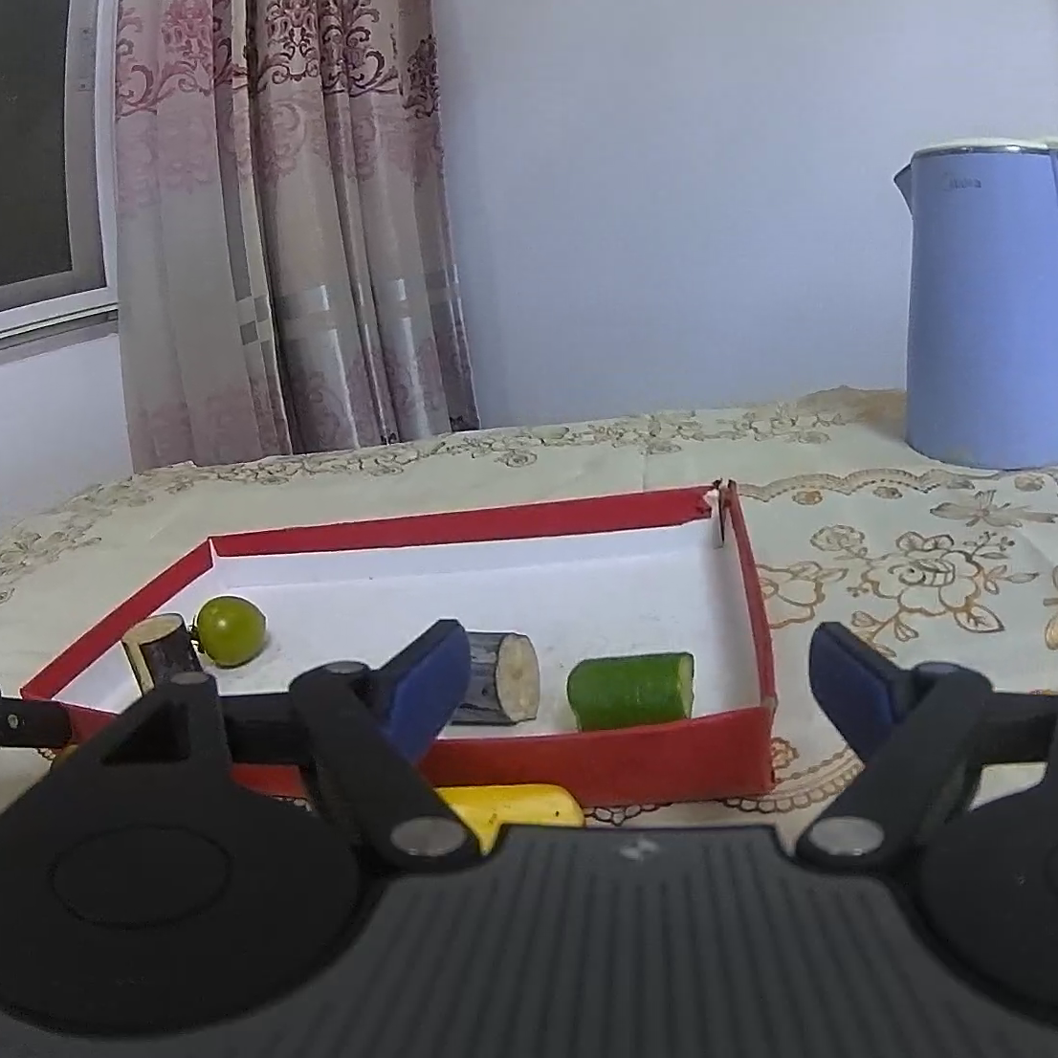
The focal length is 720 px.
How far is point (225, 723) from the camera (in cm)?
7.6
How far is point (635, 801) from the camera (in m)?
0.201
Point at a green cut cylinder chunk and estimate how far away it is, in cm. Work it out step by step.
Position in the image: (614, 692)
Endpoints: (567, 696), (693, 686)
Span in the image = sqrt((693 - 567)^2 + (696 - 686)^2) = 126 px
Physical span ≈ 4.0 cm
Depth = focal length * physical span / span in the image = 720 * 4.0 / 126 = 22.9 cm
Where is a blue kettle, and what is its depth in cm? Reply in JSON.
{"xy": [1007, 360], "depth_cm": 44.0}
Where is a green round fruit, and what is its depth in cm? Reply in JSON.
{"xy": [231, 628], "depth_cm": 28.8}
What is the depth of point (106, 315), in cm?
87.7
